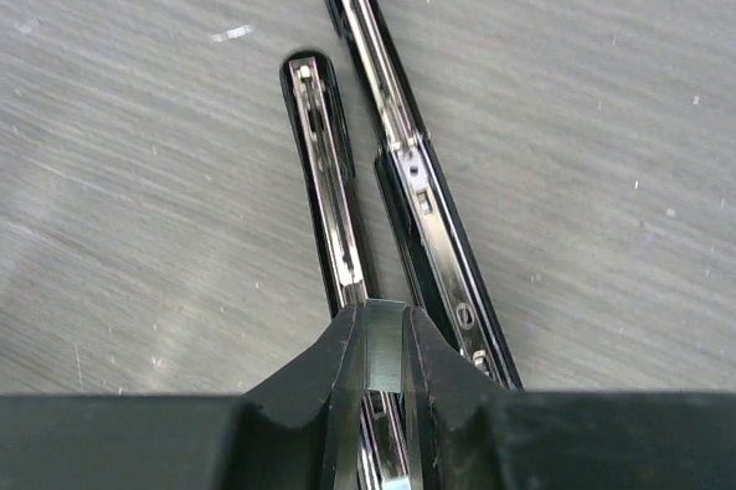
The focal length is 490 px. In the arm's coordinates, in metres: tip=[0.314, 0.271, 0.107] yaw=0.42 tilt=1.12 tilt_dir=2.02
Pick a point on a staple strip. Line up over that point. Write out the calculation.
Staple strip: at (386, 359)
Going straight down, the gripper lands at: (383, 317)
Offset right in the image ≈ 0.001 m
Offset up in the image ≈ -0.012 m
Image right, in the arm's axes = (cos(yaw), sin(yaw)) = (cos(0.42), sin(0.42)) = (0.913, 0.408)
Image up, in the arm's axes = (-sin(yaw), cos(yaw)) = (-0.408, 0.913)
Move = offset right × image right + offset up × image up = 0.001 × (0.913, 0.408) + (-0.012) × (-0.408, 0.913) = (0.006, -0.011) m
Goal = tip + move = (0.314, 0.271) + (0.006, -0.011) = (0.320, 0.260) m
Length of the move = √(0.006² + (-0.011)²) = 0.013 m
Lined up already (within 0.02 m)? 0.013 < 0.02, so yes
